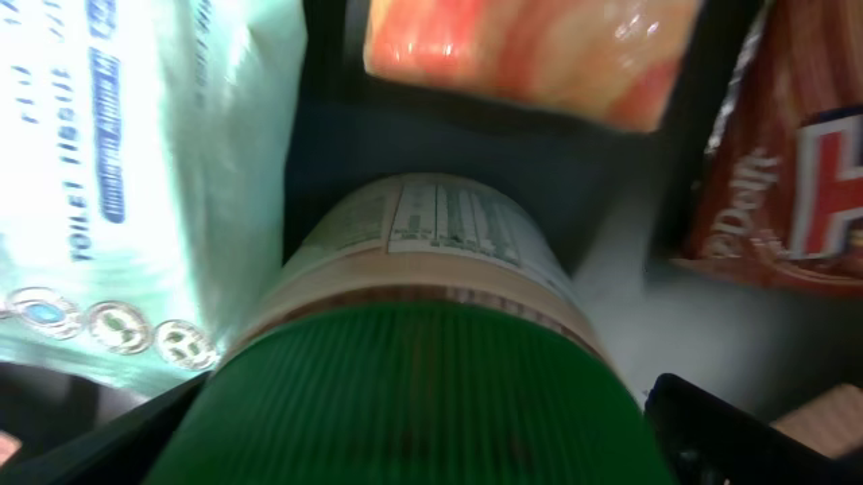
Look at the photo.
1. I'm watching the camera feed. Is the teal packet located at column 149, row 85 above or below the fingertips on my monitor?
above
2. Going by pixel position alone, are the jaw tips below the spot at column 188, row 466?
no
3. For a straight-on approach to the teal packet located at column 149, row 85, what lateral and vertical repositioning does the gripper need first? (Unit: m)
0.047 m left / 0.064 m up
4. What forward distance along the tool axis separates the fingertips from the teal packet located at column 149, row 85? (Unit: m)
0.006 m
